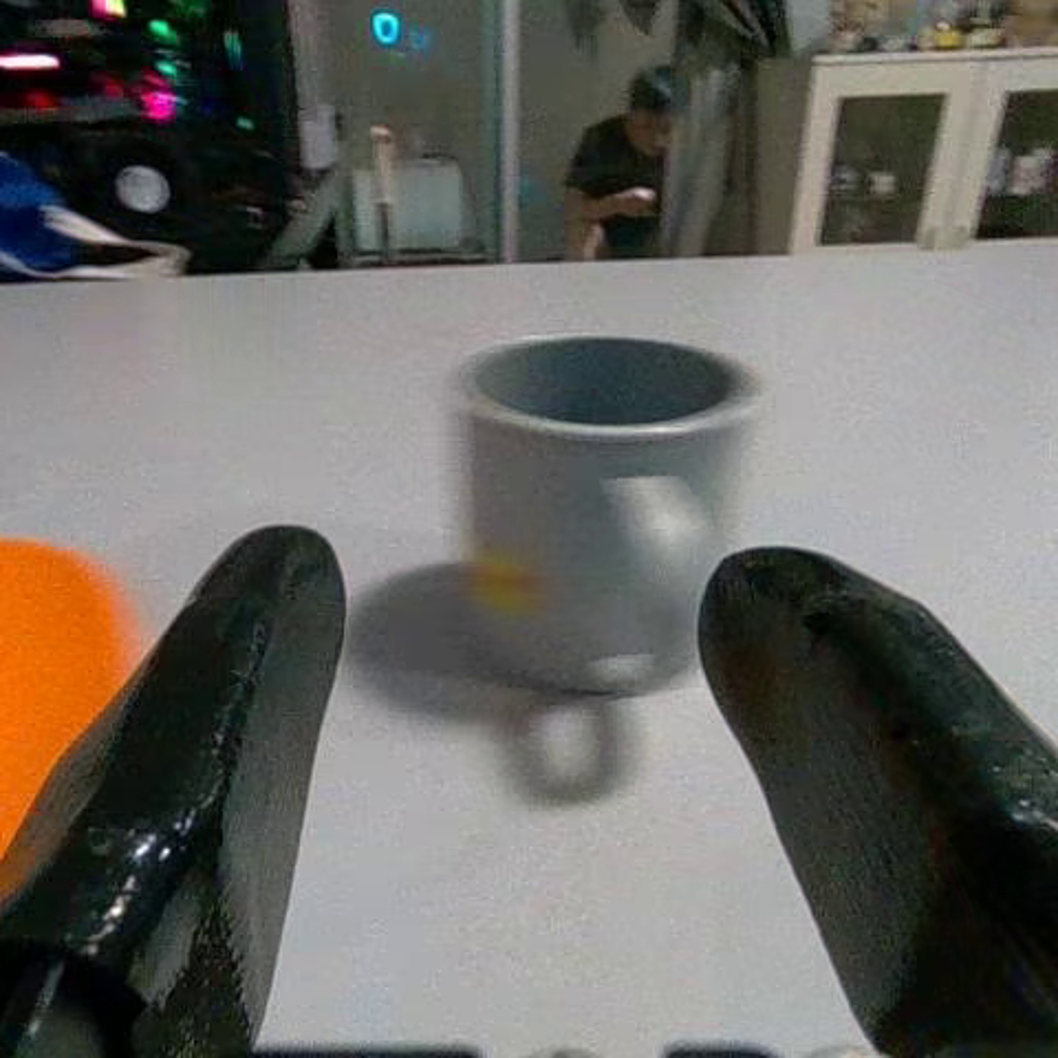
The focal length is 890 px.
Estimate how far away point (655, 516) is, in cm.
21.8
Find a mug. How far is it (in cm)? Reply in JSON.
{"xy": [602, 439], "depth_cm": 21.1}
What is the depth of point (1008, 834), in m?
0.059
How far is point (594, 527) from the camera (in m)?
0.221
